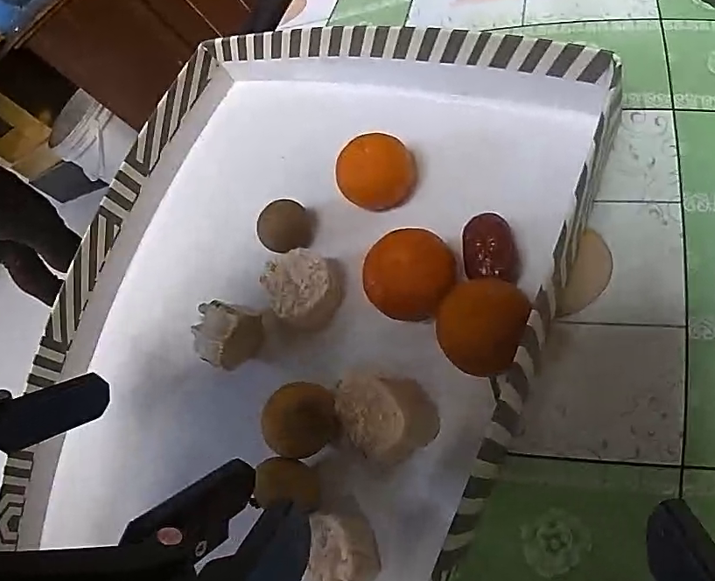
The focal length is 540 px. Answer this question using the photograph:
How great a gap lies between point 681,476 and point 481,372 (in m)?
0.072

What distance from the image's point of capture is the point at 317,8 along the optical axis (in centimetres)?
33.3

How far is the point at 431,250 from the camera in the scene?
177 mm

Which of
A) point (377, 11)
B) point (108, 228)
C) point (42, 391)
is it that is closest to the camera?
point (42, 391)

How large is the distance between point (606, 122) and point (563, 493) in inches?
5.20

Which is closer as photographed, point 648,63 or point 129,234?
point 648,63

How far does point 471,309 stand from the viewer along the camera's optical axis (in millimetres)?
162

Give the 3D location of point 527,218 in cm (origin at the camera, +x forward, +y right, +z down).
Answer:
(19.1, 6.2, -2.8)

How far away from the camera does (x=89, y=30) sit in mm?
1155

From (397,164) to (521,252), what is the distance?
0.059 meters

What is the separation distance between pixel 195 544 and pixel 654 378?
0.147 m

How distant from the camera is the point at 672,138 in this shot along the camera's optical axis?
0.179 metres

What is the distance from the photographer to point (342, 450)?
7.50 inches

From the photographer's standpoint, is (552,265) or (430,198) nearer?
(552,265)

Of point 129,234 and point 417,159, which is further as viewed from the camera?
point 129,234

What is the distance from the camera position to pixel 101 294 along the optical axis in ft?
0.885

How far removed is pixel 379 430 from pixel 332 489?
0.117 ft

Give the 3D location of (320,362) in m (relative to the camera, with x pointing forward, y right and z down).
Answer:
(0.208, -0.014, 0.028)

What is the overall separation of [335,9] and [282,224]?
0.616 feet

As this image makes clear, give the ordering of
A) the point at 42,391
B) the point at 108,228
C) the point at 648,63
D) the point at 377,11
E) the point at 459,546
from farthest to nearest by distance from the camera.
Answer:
the point at 377,11 > the point at 108,228 > the point at 648,63 > the point at 42,391 > the point at 459,546

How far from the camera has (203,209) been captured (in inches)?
10.69

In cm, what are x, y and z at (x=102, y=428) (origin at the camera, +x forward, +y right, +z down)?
(25.2, -13.5, 6.5)

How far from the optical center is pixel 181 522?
0.132 m
